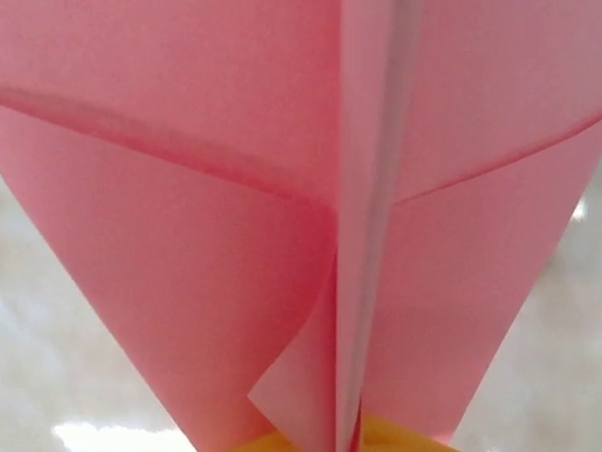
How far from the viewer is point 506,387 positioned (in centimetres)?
12.7

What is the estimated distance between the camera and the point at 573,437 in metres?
0.128

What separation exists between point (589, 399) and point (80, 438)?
0.135m

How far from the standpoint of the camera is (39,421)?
0.450 ft

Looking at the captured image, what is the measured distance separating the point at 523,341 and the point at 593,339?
0.018 meters

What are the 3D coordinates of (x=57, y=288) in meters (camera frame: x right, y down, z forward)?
(-0.060, 0.016, 0.130)

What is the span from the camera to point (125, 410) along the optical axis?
13.5 cm

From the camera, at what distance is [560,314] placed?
123 mm

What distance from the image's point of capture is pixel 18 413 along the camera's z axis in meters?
0.137

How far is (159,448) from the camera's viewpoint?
136 millimetres

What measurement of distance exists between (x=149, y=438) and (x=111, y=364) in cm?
2.3

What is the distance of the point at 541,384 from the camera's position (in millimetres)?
126

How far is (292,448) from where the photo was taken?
74 mm

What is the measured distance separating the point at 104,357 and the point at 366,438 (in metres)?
0.081

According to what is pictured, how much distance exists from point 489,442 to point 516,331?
0.032 meters

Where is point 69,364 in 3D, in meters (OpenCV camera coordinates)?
(-0.059, 0.035, 0.133)

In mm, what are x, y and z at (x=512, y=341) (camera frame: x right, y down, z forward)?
(53, 29, 125)
